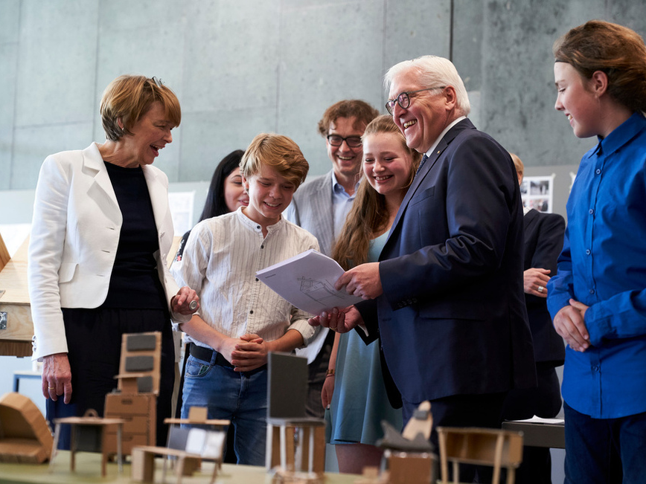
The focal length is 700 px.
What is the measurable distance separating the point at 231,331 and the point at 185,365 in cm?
31

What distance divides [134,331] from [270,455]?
35.3 inches

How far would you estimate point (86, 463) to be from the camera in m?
1.35

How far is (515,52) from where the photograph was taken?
4701 millimetres

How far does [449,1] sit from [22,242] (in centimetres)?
343

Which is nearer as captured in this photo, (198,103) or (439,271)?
(439,271)

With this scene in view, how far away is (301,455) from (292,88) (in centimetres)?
465

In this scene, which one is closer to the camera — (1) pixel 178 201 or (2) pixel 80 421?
(2) pixel 80 421

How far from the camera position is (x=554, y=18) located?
465cm

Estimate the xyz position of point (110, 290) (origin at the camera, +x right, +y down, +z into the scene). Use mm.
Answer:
(-620, 141, 2030)

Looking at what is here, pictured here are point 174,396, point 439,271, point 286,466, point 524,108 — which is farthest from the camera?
point 524,108

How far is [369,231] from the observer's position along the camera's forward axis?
2629mm

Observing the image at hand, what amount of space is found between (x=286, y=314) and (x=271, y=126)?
3.40m

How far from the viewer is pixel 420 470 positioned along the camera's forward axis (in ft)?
3.41

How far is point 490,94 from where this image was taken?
4721mm

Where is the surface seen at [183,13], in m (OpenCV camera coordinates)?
(-1.21, -1.98, 6.02)

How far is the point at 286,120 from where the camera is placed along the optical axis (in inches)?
220

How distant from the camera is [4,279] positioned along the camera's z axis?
113 inches

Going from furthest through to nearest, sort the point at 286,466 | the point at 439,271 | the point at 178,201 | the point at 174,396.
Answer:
1. the point at 178,201
2. the point at 174,396
3. the point at 439,271
4. the point at 286,466

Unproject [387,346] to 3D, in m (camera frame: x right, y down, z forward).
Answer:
(0.17, 0.28, 1.85)

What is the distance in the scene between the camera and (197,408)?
1.35m

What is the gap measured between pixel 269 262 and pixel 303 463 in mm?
1291

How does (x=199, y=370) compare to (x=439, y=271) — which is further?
(x=199, y=370)
